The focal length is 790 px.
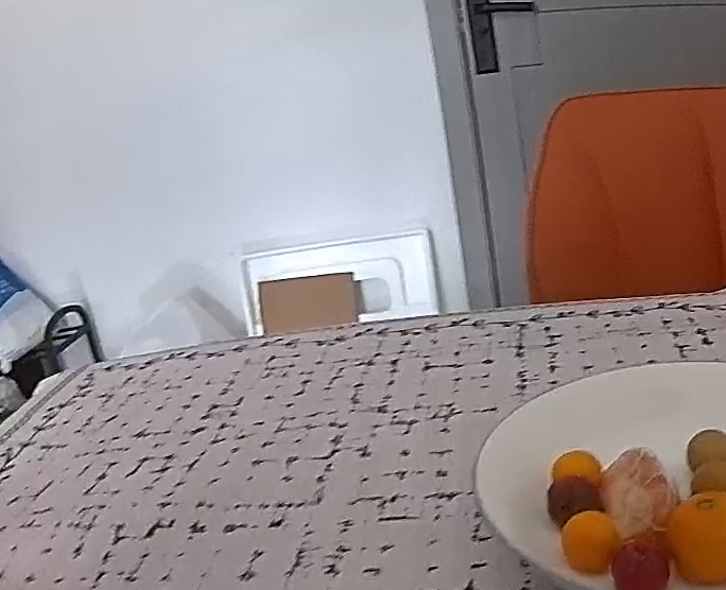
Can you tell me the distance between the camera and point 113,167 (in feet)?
6.46

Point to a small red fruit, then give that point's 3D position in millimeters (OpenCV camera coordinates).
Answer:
[642, 570], at (109, 104, 280)

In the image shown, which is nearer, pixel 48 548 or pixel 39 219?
pixel 48 548

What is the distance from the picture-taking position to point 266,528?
1.301 feet

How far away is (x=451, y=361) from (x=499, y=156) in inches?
51.85

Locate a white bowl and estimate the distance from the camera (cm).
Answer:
[714, 403], 38.9 cm

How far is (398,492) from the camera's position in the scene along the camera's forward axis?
1.332 feet

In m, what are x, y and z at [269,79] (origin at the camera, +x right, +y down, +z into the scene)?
(-0.224, -0.519, 1.839)

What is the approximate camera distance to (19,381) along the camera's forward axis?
2.02 meters

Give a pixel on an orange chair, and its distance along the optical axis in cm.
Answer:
(725, 196), 85.6 cm

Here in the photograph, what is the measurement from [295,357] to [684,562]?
1.324 feet

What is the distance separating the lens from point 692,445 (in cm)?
35.5

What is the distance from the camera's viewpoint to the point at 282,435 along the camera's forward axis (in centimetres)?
48.8

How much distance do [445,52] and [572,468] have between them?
1.53 metres

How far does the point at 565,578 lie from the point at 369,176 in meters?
1.65

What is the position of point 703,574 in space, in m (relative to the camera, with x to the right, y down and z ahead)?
(0.134, 0.106, 0.276)

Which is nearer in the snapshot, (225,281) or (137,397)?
(137,397)

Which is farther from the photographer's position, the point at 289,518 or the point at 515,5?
the point at 515,5

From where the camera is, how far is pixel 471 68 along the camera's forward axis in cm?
174.6

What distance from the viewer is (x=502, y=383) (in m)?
0.51
